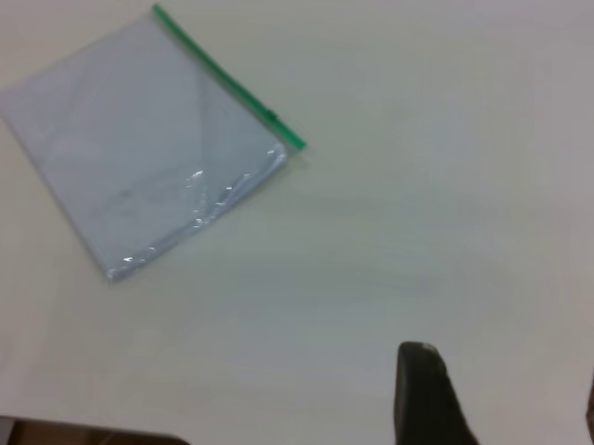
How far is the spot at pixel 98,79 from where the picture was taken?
roughly 0.672 metres
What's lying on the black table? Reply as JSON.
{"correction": "the table is white, not black", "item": "clear plastic bag with a green zip strip"}
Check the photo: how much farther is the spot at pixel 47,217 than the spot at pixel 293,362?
roughly 0.102 metres
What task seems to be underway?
Handling a zip bag
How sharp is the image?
Slightly soft and blurry
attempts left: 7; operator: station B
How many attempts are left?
7 attempts
